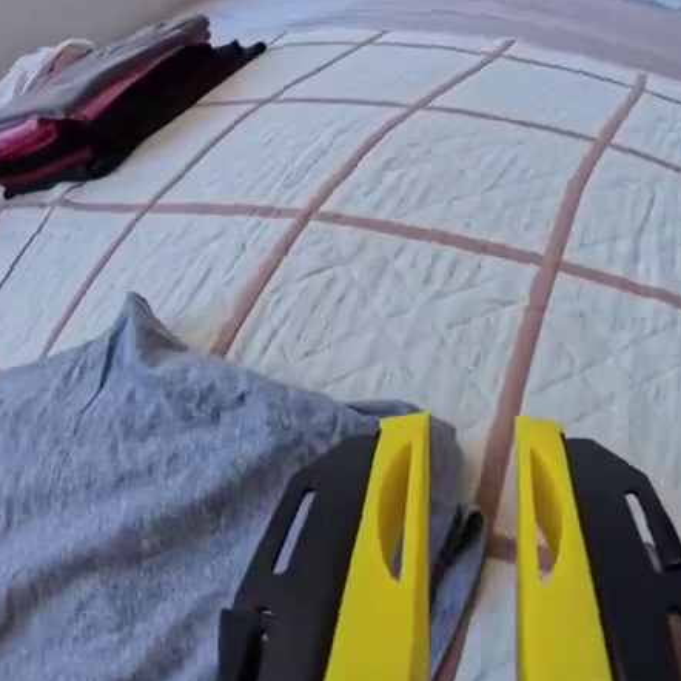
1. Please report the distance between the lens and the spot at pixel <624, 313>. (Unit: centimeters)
I'd say 23.5 cm.
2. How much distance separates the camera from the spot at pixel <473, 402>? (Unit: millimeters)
Roughly 221 mm from the viewpoint.
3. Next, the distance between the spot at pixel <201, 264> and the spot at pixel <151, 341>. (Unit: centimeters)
Somewhere around 8.6 cm.
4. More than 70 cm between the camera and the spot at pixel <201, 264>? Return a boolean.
false
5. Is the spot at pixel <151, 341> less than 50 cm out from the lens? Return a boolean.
true
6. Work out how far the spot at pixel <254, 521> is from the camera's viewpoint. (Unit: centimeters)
Roughly 19.7 cm from the viewpoint.
